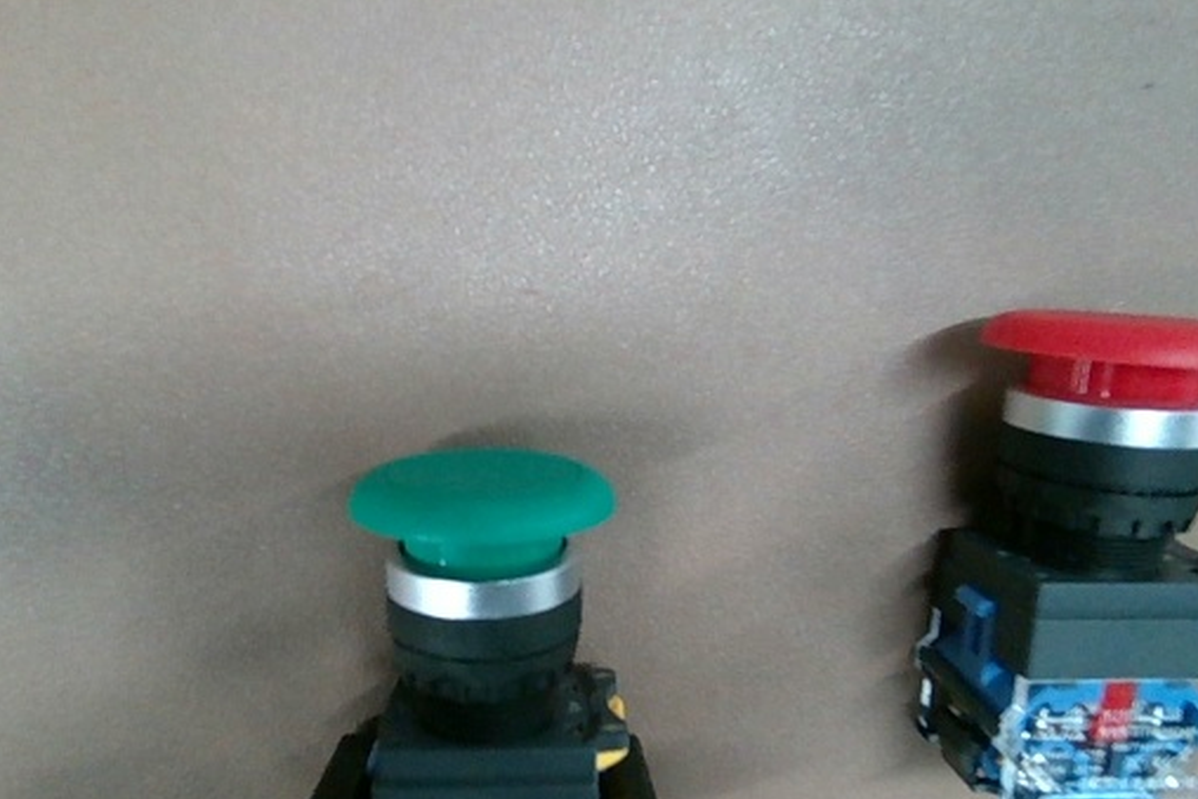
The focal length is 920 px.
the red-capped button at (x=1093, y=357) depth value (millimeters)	122
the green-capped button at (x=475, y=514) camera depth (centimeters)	12.1
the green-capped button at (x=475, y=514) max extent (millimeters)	36
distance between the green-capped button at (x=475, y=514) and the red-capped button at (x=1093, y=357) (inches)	3.4
